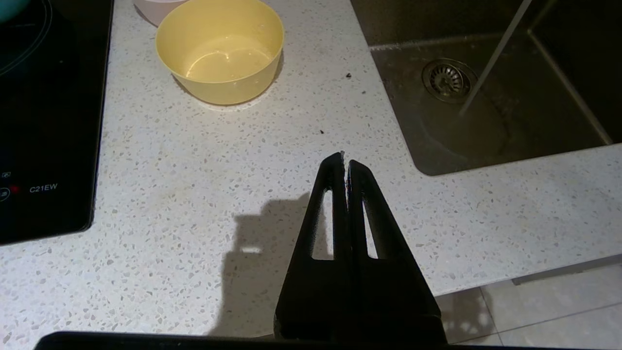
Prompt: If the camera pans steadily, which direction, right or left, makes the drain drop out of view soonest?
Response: left

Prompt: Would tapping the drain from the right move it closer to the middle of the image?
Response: yes

